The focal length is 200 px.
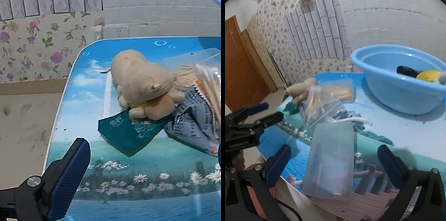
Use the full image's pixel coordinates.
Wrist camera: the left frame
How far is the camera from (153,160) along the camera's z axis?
0.17m

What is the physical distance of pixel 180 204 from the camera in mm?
137

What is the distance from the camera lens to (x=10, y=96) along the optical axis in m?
1.13

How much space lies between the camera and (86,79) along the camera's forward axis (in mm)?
265

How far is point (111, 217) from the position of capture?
14.0 cm

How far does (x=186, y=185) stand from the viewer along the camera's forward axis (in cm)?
14.7

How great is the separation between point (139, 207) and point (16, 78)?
3.640ft

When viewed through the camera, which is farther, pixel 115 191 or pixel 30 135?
pixel 30 135

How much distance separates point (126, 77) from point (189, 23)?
748mm

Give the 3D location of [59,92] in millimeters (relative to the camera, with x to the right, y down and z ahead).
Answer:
(-289, -95, 1088)

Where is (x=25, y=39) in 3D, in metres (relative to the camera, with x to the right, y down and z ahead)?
(-0.431, -0.327, 0.869)

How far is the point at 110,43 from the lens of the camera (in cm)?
33.3

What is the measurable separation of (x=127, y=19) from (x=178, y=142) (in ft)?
2.36

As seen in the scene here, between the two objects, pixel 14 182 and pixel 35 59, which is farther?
pixel 35 59

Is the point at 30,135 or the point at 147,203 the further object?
the point at 30,135

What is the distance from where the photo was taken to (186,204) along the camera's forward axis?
0.14 m

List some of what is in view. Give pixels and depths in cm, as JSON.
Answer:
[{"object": "tan plush toy", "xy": [146, 85], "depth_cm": 14.2}, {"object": "dark green packet", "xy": [130, 133], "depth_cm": 17.9}, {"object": "grey patterned packet", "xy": [191, 127], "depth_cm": 15.9}]

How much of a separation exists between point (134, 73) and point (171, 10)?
0.71 metres
